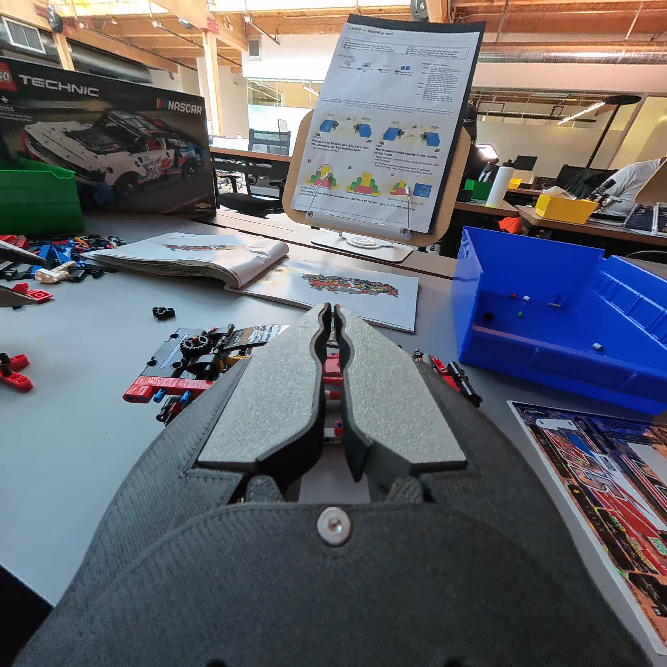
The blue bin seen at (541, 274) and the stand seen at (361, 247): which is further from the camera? The stand, it's more distant.
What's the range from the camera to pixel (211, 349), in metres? About 0.202 m from the camera.
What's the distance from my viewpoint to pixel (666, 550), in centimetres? I'd say 16.7 cm.
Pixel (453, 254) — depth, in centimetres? Its depth is about 198.3 cm.
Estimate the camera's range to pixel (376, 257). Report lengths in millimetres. Depth: 609 mm.
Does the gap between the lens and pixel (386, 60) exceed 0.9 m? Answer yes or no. no
